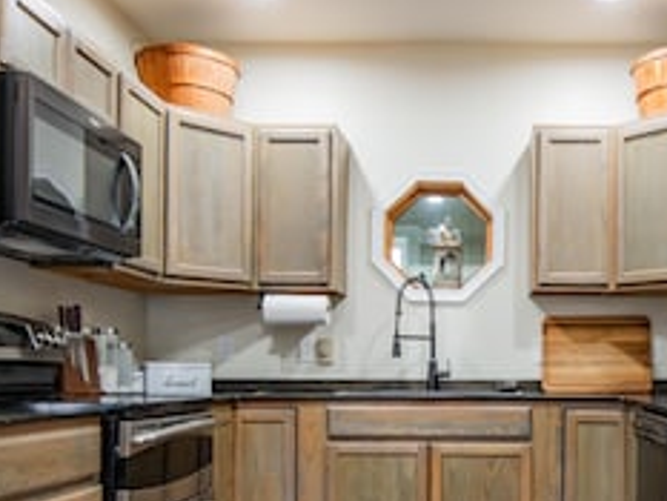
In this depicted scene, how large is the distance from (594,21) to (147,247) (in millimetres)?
2290

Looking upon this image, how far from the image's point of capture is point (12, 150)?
90.6 inches

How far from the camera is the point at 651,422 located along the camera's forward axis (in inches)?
104

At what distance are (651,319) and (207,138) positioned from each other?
7.53ft

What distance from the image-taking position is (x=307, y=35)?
158 inches

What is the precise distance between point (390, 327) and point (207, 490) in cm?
141

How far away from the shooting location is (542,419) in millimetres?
3226

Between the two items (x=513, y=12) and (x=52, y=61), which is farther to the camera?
(x=513, y=12)

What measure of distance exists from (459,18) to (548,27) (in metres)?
0.44

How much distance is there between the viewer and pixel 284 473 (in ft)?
10.8

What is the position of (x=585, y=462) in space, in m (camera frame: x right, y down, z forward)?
(1.10, 0.92, 3.18)

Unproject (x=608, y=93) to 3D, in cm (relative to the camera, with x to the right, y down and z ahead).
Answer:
(141, -78, 394)

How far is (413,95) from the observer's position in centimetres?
403

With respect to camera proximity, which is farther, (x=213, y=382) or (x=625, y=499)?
(x=213, y=382)

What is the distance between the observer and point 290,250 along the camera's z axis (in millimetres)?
3660

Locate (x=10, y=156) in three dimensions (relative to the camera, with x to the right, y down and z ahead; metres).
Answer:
(-0.90, -0.25, 2.30)

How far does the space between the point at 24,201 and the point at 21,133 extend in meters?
0.19

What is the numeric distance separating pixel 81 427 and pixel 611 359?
8.67ft

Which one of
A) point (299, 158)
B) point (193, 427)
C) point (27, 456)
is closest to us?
point (27, 456)

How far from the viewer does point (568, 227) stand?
359 centimetres

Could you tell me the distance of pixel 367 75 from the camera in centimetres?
407

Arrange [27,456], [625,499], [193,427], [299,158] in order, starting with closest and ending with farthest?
1. [27,456]
2. [193,427]
3. [625,499]
4. [299,158]

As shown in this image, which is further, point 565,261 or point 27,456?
point 565,261
